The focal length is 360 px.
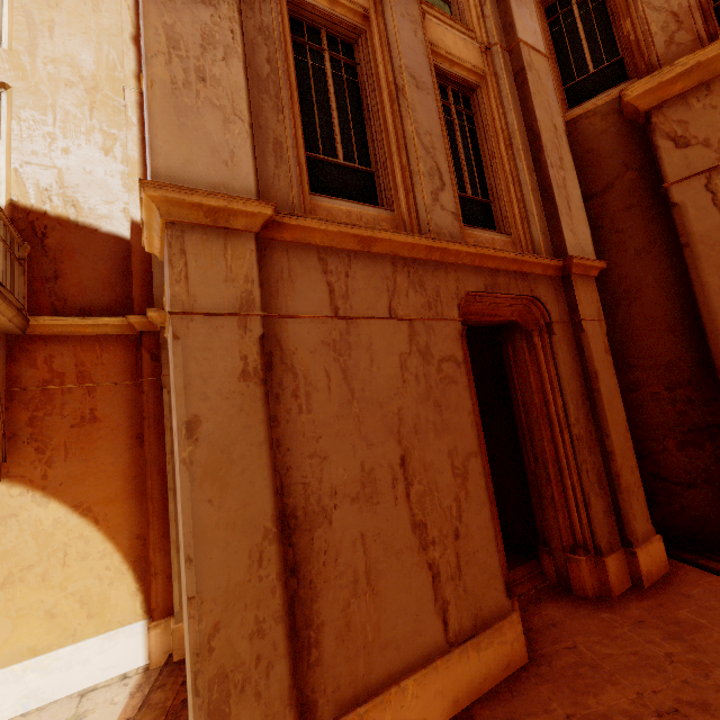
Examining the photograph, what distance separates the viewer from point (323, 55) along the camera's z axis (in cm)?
466

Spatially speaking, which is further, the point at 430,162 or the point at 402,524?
the point at 430,162

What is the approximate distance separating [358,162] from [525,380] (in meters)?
3.84

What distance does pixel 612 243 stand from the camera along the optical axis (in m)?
6.56

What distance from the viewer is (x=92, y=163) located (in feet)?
18.5

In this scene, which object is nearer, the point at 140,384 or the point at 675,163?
the point at 140,384

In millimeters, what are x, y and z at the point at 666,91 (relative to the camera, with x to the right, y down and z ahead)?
(4993, -4370, 5863)

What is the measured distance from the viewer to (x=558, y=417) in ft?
16.8

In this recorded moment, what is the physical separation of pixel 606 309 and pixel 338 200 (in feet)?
17.8

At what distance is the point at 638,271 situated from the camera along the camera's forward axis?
6324 millimetres

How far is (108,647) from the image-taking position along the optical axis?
4.58 m

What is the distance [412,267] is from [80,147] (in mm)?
5639

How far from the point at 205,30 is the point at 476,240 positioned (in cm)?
380

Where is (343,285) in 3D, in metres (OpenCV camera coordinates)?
(-0.16, -0.75, 3.60)

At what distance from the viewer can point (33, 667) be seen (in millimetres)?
4227

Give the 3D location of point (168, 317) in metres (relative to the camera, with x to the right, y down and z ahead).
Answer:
(-1.44, -0.32, 2.70)

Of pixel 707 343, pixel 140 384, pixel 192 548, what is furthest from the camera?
pixel 707 343

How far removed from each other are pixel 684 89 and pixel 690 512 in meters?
6.78

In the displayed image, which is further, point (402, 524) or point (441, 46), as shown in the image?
point (441, 46)

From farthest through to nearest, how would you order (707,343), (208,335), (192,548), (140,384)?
(707,343)
(140,384)
(208,335)
(192,548)

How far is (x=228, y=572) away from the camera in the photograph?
2.48 metres

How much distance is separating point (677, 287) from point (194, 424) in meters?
7.54

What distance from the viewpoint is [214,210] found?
2.83m
